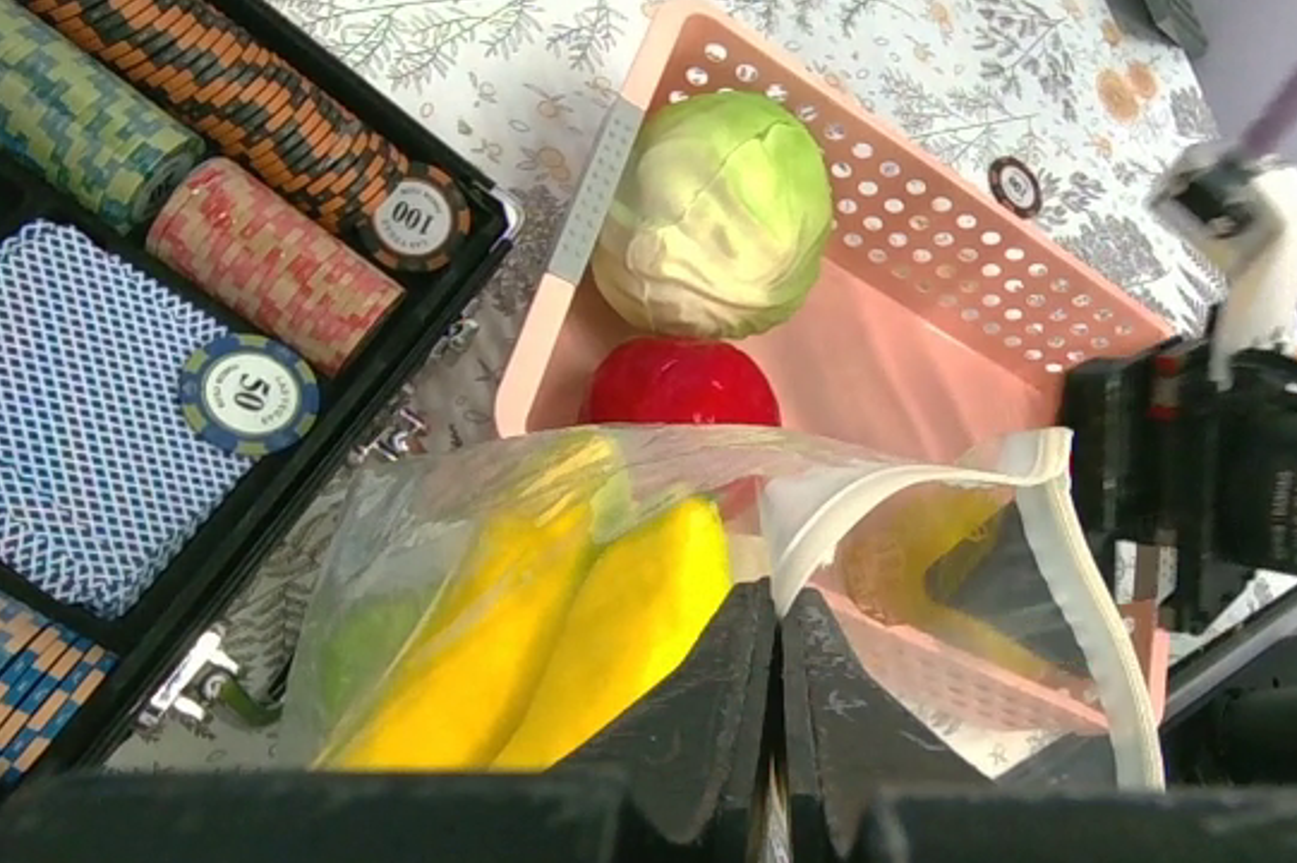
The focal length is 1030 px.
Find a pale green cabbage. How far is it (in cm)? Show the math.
Pixel: (720, 224)
Endpoints: (685, 337), (754, 95)
Size in pixels = √((754 - 685)² + (337 - 95)²) = 252 px
True size ≈ 9.1 cm
Distance = focal length · true size / size in pixels = 1030 · 9.1 / 252 = 37.2 cm
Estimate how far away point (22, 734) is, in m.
0.253
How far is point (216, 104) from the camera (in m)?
0.329
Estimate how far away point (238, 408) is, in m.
0.316
